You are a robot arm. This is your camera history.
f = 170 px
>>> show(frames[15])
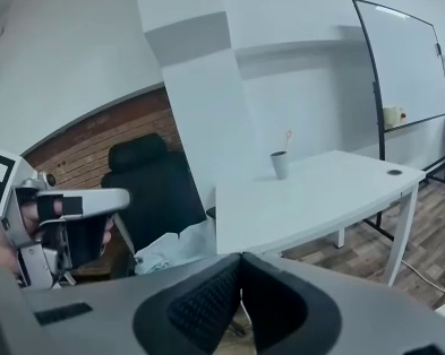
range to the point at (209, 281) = 0.077 m
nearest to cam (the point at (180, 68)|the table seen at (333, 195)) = the table seen at (333, 195)
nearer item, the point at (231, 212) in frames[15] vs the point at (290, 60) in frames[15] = the point at (231, 212) in frames[15]
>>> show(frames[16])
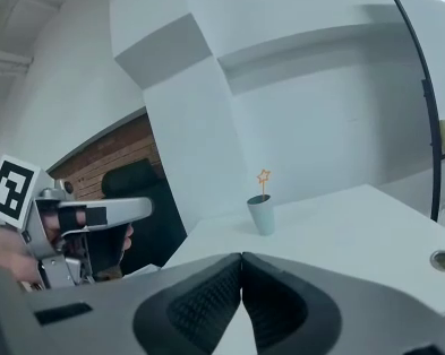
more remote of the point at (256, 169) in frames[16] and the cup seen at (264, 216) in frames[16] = the point at (256, 169) in frames[16]
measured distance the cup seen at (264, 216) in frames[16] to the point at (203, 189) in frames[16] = 0.377 m
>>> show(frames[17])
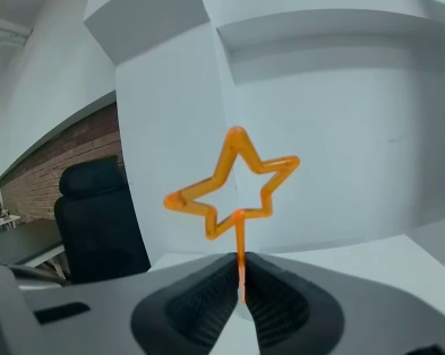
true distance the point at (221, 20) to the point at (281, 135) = 0.437 m
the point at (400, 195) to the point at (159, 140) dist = 0.917 m
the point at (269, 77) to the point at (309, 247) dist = 0.683 m
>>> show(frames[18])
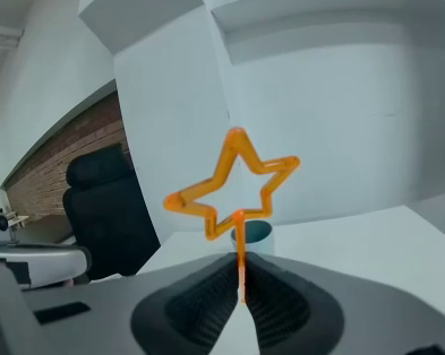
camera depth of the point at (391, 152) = 0.474 m
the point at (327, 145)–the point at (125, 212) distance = 0.887 m
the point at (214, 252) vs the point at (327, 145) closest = the point at (214, 252)
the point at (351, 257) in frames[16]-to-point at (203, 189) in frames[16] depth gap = 0.503 m
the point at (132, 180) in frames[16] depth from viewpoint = 0.952 m
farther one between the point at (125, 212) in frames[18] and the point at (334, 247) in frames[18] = the point at (125, 212) in frames[18]
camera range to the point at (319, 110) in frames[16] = 0.735 m
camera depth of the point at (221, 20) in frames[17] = 0.415 m
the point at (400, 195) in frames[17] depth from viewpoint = 0.467 m
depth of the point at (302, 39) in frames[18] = 0.471 m
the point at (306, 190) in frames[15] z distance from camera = 0.594 m
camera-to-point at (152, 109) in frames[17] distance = 0.513 m
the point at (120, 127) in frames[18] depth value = 0.815 m
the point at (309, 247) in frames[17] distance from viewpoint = 0.619 m
